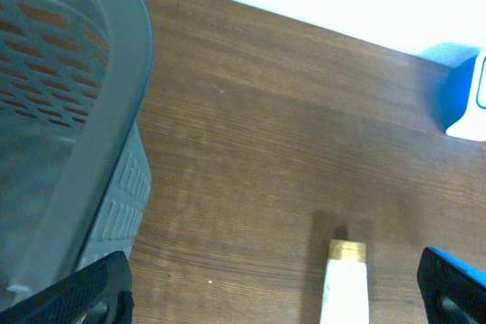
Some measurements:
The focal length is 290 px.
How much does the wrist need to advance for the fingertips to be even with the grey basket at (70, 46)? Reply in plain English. Projected onto the approach axis, the distance from the fingertips to the grey basket at (70, 46) comes to 14.9 cm.
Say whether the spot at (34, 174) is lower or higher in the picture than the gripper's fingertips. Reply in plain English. In the picture, the spot at (34, 174) appears higher than the gripper's fingertips.
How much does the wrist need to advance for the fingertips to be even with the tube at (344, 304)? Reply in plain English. Projected onto the approach axis, the distance from the fingertips to the tube at (344, 304) comes to 18.0 cm.
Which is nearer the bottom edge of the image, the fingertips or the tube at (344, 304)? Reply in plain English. The tube at (344, 304) is nearer the bottom of the image than the fingertips.
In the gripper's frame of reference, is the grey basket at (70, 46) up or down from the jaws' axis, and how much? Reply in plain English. In gripper coordinates, the vertical correction needed to align with the grey basket at (70, 46) is 5.6 cm up.
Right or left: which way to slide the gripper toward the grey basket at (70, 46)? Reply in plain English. To reach the grey basket at (70, 46), the hand has to go left.
